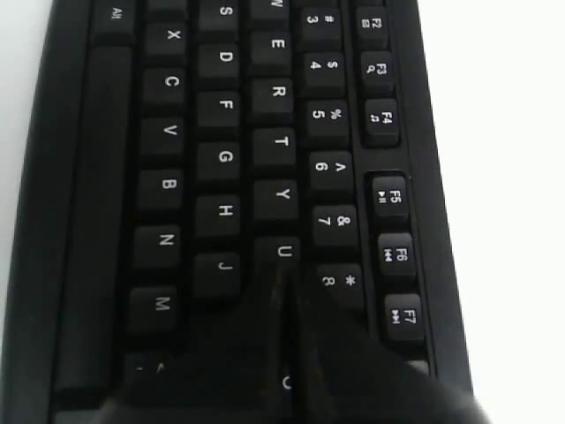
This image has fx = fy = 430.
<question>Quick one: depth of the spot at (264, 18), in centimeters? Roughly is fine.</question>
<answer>about 16 cm</answer>
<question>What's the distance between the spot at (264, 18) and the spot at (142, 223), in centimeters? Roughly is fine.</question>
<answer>about 9 cm</answer>
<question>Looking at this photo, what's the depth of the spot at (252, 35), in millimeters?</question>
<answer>about 161 mm</answer>
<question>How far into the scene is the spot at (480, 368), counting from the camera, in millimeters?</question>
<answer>about 152 mm</answer>
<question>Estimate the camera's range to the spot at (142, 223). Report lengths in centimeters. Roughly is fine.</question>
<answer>about 14 cm</answer>
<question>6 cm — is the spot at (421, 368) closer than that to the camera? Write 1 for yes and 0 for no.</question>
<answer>0</answer>
